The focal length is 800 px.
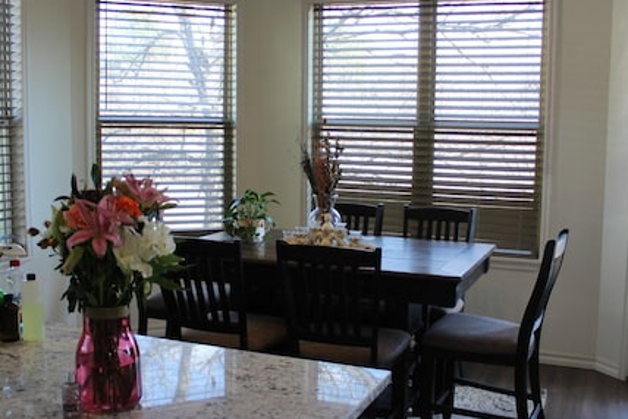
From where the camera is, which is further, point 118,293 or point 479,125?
point 479,125

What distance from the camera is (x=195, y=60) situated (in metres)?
5.26

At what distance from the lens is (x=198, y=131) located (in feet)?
17.5

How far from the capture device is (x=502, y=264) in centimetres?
496

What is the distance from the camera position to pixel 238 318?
358cm

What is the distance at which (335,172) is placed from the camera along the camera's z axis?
394 centimetres

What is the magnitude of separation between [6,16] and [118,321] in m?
3.39

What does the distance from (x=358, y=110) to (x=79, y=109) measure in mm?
1793

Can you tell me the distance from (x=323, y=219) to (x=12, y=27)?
2139mm

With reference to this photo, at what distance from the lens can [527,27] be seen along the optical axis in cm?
486

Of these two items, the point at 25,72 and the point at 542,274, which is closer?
the point at 542,274

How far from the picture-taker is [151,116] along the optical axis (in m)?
5.19

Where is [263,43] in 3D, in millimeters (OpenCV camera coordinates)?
(-341, -1118, 5345)

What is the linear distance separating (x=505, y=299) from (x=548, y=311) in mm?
260

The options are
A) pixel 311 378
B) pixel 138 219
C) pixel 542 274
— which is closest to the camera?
pixel 138 219

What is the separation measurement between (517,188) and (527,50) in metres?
0.84

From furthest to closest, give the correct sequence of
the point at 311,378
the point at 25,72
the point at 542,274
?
the point at 25,72
the point at 542,274
the point at 311,378

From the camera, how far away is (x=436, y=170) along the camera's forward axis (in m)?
5.13

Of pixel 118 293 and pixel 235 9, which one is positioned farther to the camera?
pixel 235 9

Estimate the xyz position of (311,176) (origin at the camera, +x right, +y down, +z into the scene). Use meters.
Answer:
(-0.01, -0.16, 3.96)

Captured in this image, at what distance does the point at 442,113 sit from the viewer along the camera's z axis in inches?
200

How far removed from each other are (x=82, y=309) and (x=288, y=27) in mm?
3972

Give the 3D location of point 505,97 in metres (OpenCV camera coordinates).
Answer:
(1.18, -0.69, 4.94)
